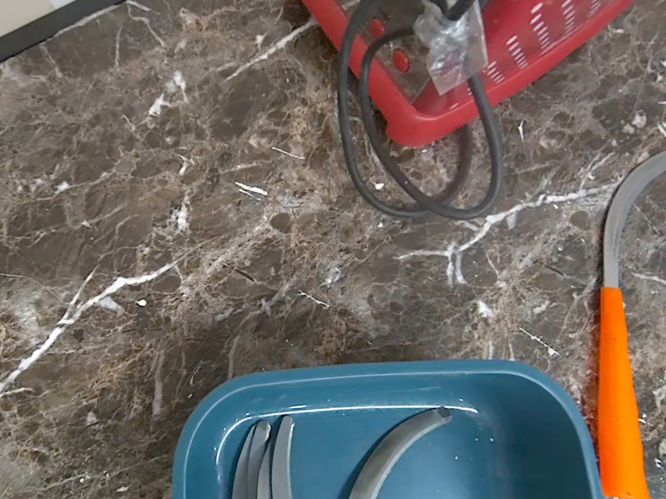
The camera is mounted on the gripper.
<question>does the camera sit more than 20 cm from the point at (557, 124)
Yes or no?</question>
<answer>Yes.</answer>
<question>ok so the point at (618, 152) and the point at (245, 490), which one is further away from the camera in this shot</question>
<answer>The point at (618, 152).</answer>
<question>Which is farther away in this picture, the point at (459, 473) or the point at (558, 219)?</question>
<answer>The point at (558, 219).</answer>
